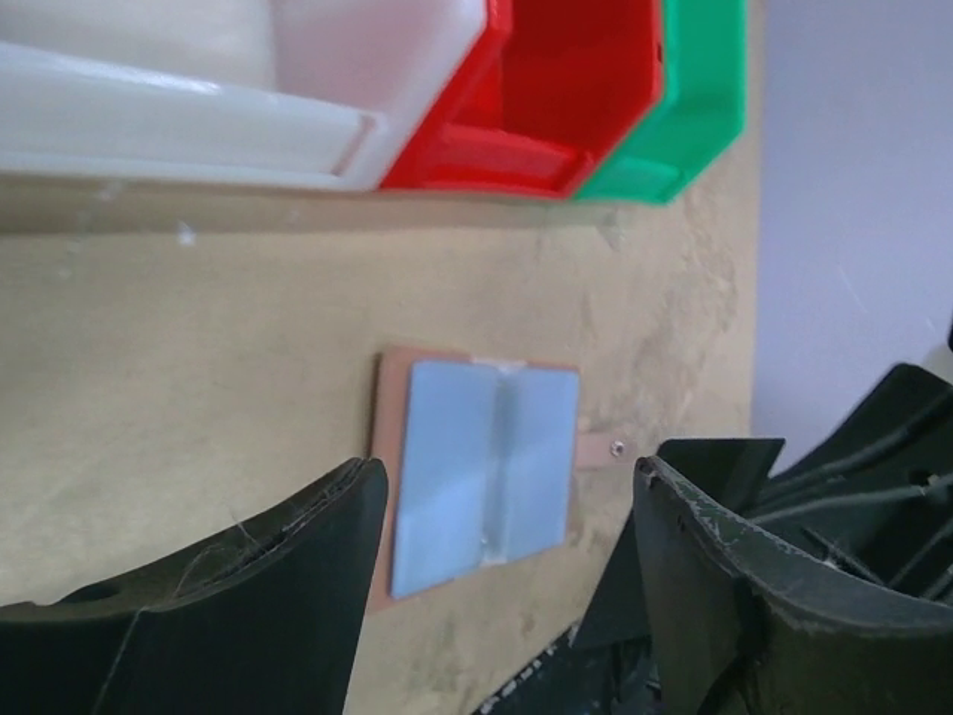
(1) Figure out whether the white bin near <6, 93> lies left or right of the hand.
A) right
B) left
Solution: B
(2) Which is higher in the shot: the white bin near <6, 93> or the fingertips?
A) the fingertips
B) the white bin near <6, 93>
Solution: B
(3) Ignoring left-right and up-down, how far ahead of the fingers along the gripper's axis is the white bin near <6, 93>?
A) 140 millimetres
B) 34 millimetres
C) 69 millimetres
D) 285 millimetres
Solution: B
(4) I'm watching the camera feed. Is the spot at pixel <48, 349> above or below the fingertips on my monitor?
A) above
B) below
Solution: A
